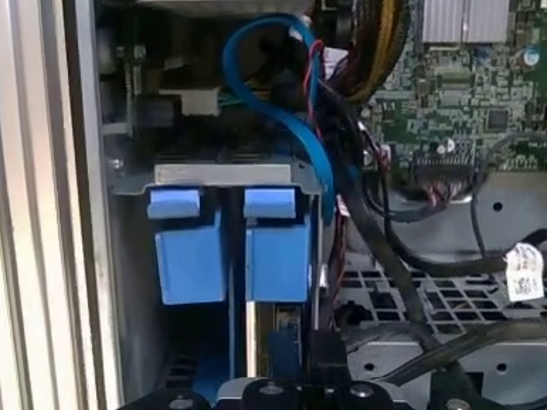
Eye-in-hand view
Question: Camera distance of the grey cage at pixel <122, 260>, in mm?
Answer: Roughly 201 mm

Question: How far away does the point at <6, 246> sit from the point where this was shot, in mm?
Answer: Roughly 354 mm

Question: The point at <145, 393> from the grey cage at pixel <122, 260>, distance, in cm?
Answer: Roughly 7.2 cm

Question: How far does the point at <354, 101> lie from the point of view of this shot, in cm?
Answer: Roughly 24.4 cm

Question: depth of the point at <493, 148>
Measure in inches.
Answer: Roughly 12.0 in

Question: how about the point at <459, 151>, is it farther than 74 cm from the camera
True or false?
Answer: False

